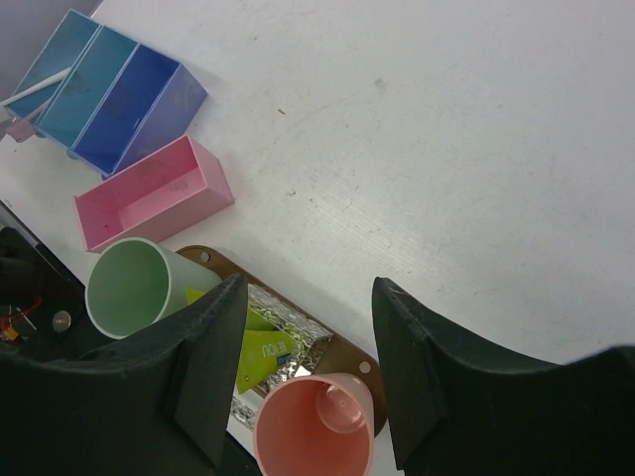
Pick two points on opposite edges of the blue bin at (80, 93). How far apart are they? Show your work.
Real size ≈ 16.8 cm
Edge pixels: (51, 137), (120, 35)
Apparent size = √((120 - 51)² + (137 - 35)²) = 123 px
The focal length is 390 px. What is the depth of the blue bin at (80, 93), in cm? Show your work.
Distance from the camera = focal length · real size / apparent size = 390 · 16.8 / 123 = 53.3 cm
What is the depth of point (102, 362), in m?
0.067
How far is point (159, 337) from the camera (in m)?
0.085
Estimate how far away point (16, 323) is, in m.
0.527
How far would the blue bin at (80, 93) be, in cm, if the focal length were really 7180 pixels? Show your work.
Distance from the camera = focal length · real size / apparent size = 7180 · 16.8 / 123 = 980.7 cm
